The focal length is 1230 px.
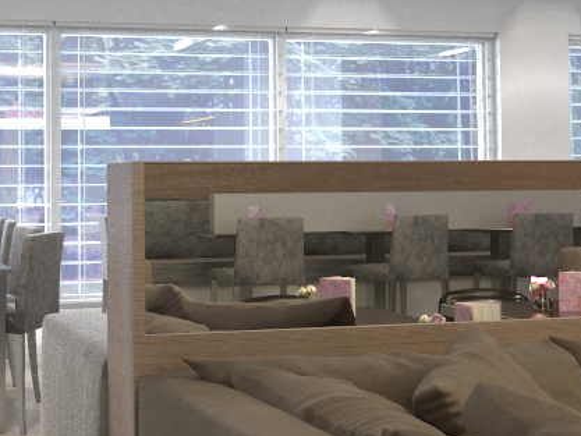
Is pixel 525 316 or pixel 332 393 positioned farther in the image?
pixel 525 316

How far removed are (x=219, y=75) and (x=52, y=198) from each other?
5.19 ft

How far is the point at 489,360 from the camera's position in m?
2.03

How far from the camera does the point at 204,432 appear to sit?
73.5 inches

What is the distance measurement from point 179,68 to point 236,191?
272 inches

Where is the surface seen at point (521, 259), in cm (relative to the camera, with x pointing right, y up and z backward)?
(47, -8, -257)

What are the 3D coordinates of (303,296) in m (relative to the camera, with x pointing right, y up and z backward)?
(0.02, -0.15, -2.40)

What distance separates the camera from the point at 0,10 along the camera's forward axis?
849 cm

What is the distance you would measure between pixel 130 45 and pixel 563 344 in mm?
6961

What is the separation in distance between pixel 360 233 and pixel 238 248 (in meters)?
0.25

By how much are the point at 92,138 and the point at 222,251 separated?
6739mm

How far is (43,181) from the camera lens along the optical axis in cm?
880

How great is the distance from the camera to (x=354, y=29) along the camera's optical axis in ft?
31.2

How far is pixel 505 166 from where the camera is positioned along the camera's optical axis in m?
2.55

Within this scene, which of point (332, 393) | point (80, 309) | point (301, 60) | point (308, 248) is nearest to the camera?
point (332, 393)

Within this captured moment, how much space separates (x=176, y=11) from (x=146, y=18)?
0.23 m

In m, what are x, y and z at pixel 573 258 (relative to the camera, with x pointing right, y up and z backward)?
(0.58, -0.08, -2.61)

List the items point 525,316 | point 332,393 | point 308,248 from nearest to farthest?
point 332,393 → point 308,248 → point 525,316

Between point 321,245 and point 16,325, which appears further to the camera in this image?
point 16,325

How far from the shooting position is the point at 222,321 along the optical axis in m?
2.35

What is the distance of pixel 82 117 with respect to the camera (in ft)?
29.2

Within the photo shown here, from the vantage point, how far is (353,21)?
9447 millimetres
